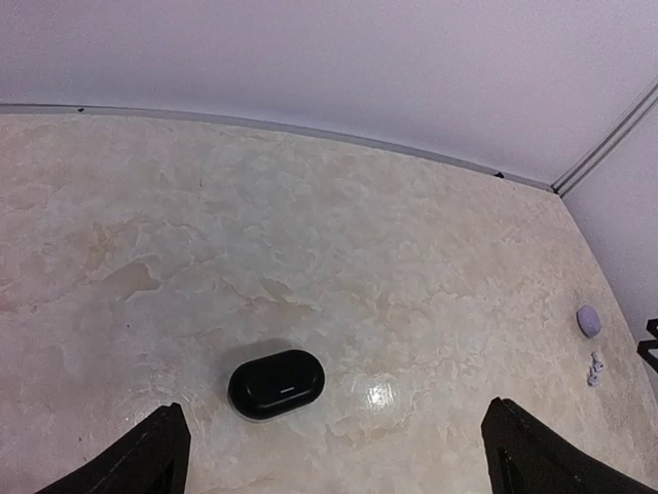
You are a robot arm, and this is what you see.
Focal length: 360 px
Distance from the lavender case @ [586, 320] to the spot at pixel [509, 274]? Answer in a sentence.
The distance separating the spot at pixel [509, 274] and the lavender case @ [586, 320] is roughly 0.163 m.
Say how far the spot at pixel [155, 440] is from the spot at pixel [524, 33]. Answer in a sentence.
Measured point to point, the spot at pixel [155, 440] and the spot at pixel [524, 33] are 0.552 m apart.
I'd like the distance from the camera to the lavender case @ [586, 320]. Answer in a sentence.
In camera coordinates, the lavender case @ [586, 320] has a depth of 0.436 m.
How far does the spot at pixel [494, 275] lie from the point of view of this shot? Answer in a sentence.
The estimated depth of the spot at pixel [494, 275] from the camera is 0.413 m.
